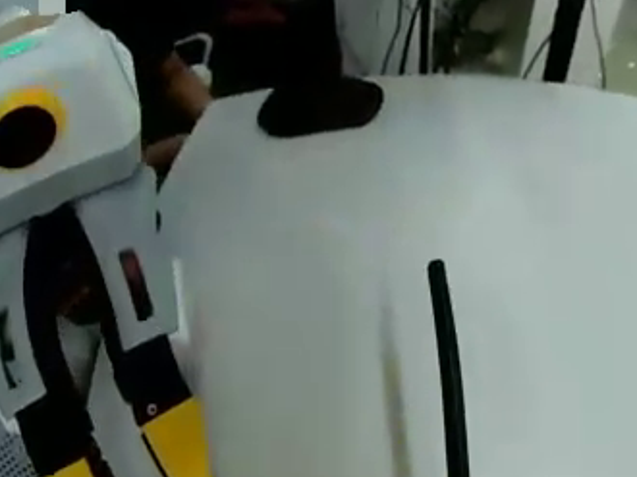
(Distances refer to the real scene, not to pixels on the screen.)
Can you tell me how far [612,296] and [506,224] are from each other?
0.242ft

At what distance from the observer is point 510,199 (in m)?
0.23

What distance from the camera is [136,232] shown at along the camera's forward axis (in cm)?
13.7

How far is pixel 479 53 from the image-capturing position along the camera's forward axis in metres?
2.08

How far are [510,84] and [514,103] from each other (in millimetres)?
45

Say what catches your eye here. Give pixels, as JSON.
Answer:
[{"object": "thin black cable", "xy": [448, 400]}]

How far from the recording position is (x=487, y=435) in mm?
140

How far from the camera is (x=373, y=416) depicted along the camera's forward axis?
15.7 cm

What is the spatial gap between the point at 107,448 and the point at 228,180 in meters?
0.19

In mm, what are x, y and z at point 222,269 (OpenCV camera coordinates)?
(-55, 15, 232)

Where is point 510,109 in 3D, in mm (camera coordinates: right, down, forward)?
(154, -119, 315)

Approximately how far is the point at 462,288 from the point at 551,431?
0.08m

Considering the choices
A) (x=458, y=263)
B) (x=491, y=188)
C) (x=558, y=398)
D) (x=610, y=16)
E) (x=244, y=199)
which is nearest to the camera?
(x=558, y=398)

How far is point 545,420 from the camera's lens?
138mm

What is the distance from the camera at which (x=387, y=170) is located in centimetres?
26.8

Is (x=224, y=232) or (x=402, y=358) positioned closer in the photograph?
(x=402, y=358)

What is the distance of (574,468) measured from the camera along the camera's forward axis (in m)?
0.12

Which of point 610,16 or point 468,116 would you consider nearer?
point 468,116
